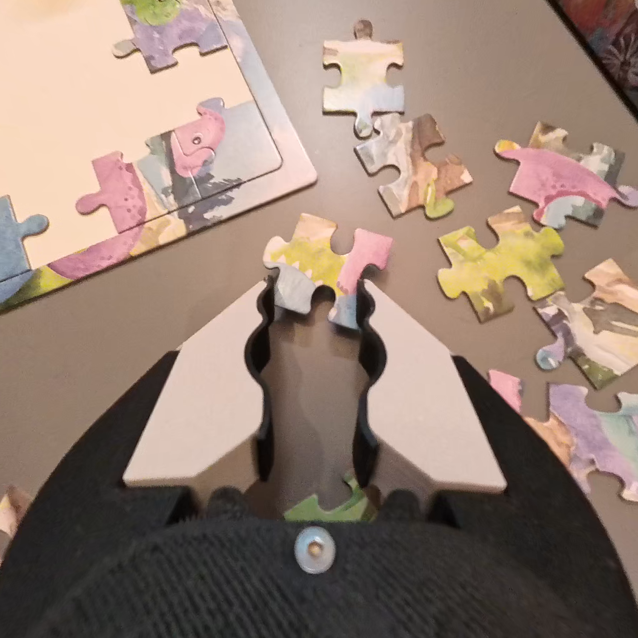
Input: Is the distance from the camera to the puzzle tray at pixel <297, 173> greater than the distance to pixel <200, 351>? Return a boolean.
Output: true
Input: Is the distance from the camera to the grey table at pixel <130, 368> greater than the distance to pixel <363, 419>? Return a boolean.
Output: true
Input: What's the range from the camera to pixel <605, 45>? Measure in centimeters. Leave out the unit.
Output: 18.1
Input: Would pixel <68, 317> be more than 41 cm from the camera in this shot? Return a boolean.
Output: false
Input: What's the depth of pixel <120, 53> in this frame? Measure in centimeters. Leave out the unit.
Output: 19.4
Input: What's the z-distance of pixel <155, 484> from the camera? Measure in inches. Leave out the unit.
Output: 2.5
